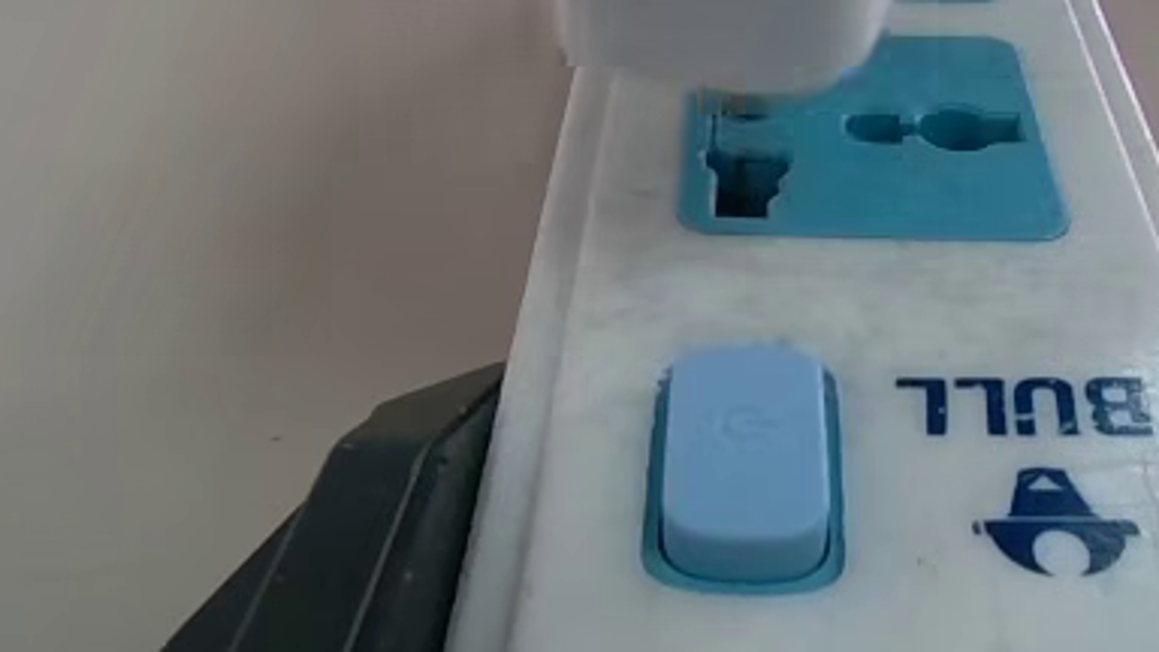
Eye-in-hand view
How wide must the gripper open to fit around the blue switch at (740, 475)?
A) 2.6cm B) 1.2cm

B

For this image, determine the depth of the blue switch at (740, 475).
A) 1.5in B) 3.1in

B

